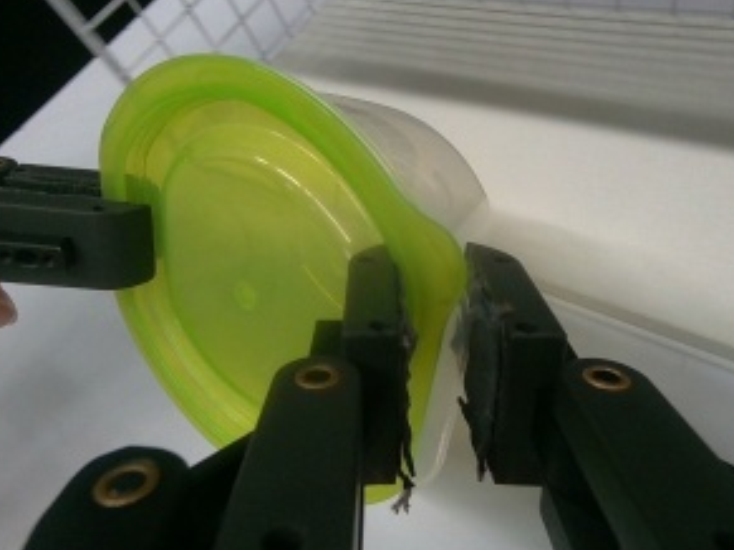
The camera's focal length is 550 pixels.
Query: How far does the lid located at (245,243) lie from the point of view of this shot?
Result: I'd estimate 13.9 cm.
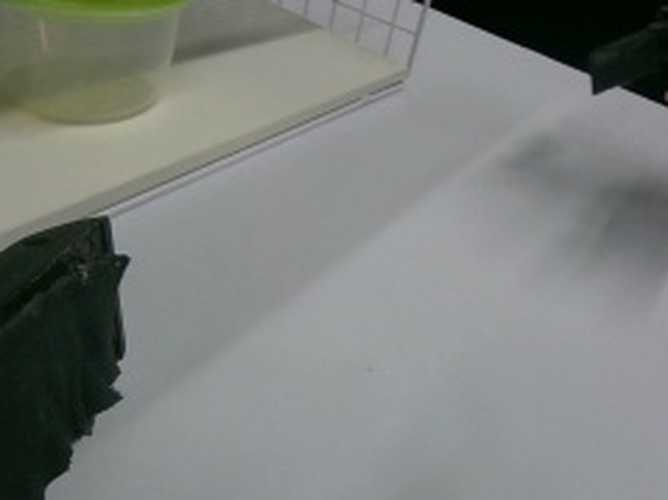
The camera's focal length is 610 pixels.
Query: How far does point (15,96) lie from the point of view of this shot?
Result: I'd estimate 27.8 cm.
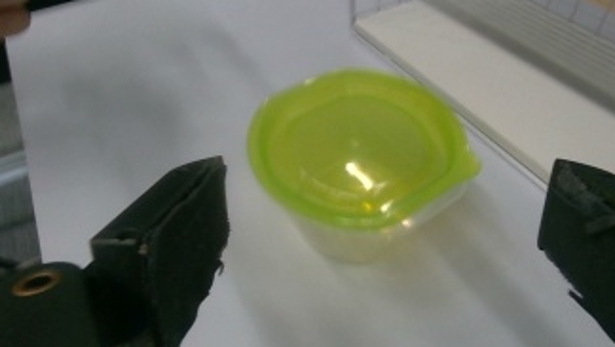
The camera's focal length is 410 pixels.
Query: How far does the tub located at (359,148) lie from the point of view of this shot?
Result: I'd estimate 20.9 cm.
